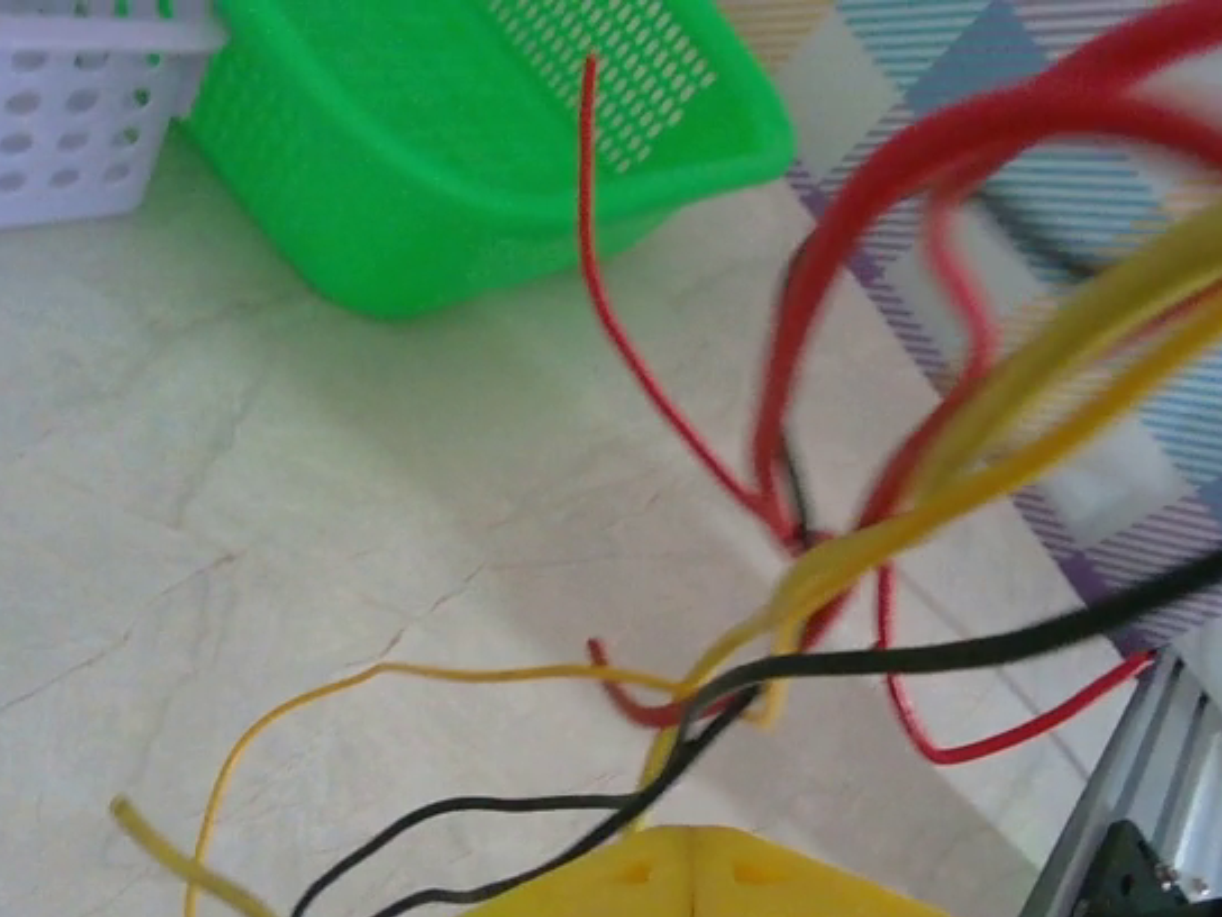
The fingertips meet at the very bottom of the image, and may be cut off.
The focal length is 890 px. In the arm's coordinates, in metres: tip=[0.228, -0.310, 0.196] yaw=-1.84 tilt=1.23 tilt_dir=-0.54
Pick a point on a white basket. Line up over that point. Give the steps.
White basket: at (86, 79)
Spot straight below the gripper: below the picture
Offset right in the picture ≈ -0.120 m
Offset up in the picture ≈ 0.206 m
Picture right, in the arm's axes = (cos(yaw), sin(yaw)) = (cos(-1.84), sin(-1.84)) = (-0.266, -0.964)
Picture up, in the arm's axes = (-sin(yaw), cos(yaw)) = (0.964, -0.266)
Move = offset right × picture right + offset up × picture up = -0.120 × (-0.266, -0.964) + 0.206 × (0.964, -0.266) = (0.231, 0.061) m
Target = tip + move = (0.228, -0.310) + (0.231, 0.061) = (0.459, -0.249) m
Length of the move = √(0.231² + 0.061²) = 0.239 m
Lined up to begin with (within 0.02 m)? 0.239 ≥ 0.02, so no
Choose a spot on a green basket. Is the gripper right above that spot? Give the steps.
Green basket: at (396, 140)
Spot straight below the gripper: below the picture
Offset right in the picture ≈ -0.049 m
Offset up in the picture ≈ 0.208 m
Picture right, in the arm's axes = (cos(yaw), sin(yaw)) = (cos(-1.84), sin(-1.84)) = (-0.266, -0.964)
Picture up, in the arm's axes = (-sin(yaw), cos(yaw)) = (0.964, -0.266)
Move = offset right × picture right + offset up × picture up = -0.049 × (-0.266, -0.964) + 0.208 × (0.964, -0.266) = (0.214, -0.008) m
Target = tip + move = (0.228, -0.310) + (0.214, -0.008) = (0.442, -0.318) m
Length of the move = √(0.214² + (-0.008)²) = 0.214 m
Lined up (within 0.02 m)? 0.214 ≥ 0.02, so no
